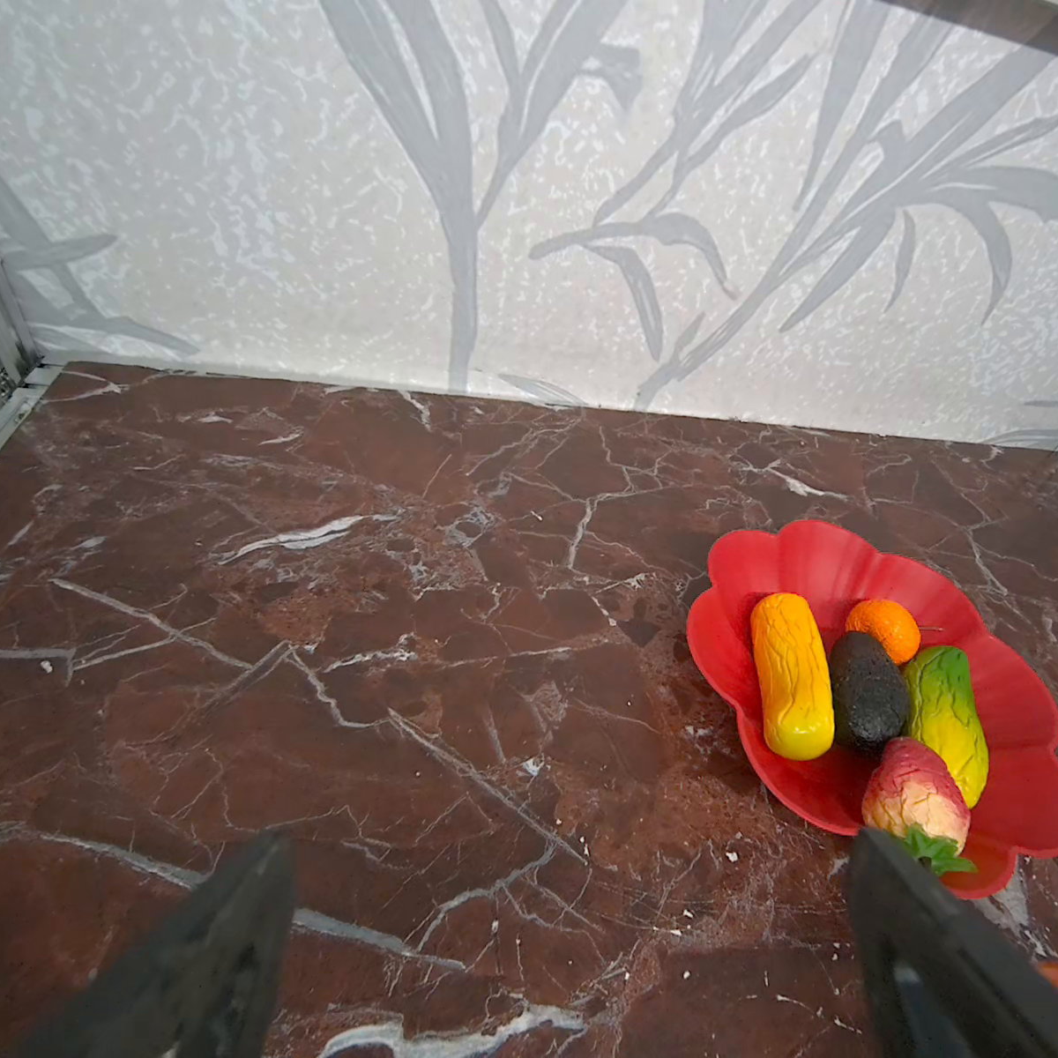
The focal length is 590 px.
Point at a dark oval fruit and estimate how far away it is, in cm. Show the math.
Position in the image: (868, 689)
Endpoints: (865, 633), (875, 750)
Span in the image = √((875 − 865)² + (750 − 633)²) = 117 px
Actual span ≈ 8.1 cm
Distance from the camera = focal length × actual span / span in the image = 590 × 8.1 / 117 = 40.8 cm
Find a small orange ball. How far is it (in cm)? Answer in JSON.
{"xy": [881, 619], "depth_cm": 43.3}
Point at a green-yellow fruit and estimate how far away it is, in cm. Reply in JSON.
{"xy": [945, 725], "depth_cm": 37.2}
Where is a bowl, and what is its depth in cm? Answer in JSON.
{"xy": [810, 560], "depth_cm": 47.8}
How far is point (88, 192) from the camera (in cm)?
46.9
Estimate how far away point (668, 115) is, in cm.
49.1
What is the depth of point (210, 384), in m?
0.53
